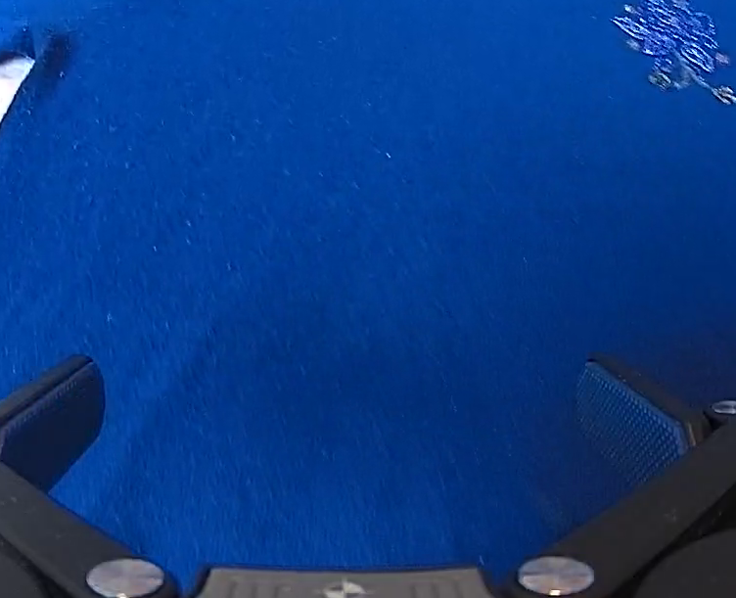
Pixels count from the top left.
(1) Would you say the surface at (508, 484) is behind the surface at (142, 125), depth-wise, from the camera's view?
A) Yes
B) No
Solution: B
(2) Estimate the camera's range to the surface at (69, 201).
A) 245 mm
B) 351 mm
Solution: A
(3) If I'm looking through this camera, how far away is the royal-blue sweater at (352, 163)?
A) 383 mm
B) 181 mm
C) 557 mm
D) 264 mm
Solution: D
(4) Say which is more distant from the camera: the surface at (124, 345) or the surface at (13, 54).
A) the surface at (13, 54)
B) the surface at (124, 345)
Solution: A
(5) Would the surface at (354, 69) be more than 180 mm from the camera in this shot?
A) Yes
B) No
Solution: A
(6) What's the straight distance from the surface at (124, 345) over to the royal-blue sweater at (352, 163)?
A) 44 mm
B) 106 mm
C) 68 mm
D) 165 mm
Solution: B
